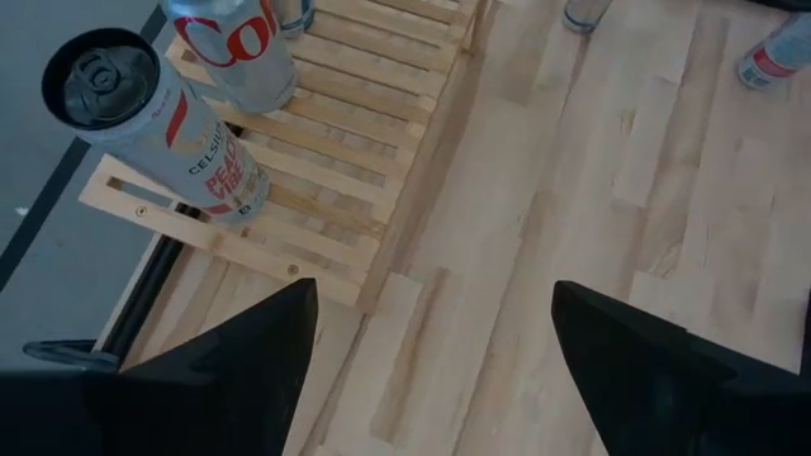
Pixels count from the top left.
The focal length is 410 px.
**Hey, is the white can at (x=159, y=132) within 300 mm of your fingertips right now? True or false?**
true

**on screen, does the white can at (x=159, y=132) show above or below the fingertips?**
above

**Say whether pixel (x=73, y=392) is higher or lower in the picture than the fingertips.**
lower

